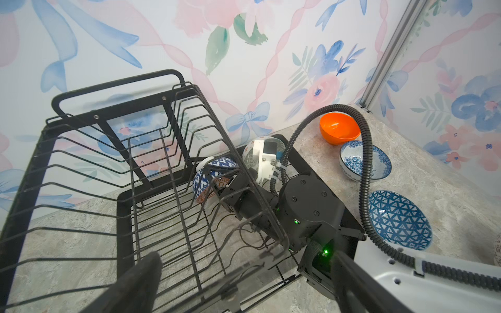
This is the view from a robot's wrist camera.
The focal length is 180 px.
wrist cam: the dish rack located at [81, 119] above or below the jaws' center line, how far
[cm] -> Up 2.7 cm
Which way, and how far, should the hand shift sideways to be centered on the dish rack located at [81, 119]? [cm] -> Left 22.6 cm
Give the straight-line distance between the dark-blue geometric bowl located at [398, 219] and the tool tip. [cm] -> 44.4 cm
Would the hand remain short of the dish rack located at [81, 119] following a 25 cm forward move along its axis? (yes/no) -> No
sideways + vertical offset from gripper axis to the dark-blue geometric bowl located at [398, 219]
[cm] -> Right 33.5 cm, down 18.8 cm
